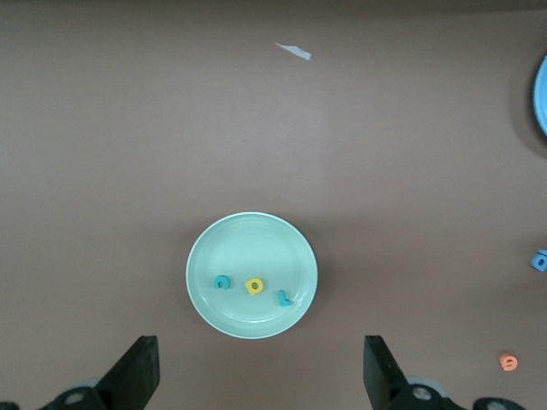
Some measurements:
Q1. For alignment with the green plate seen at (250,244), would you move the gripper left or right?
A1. left

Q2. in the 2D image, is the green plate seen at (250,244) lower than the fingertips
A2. no

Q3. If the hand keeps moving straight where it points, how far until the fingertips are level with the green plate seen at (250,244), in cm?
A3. 37.4

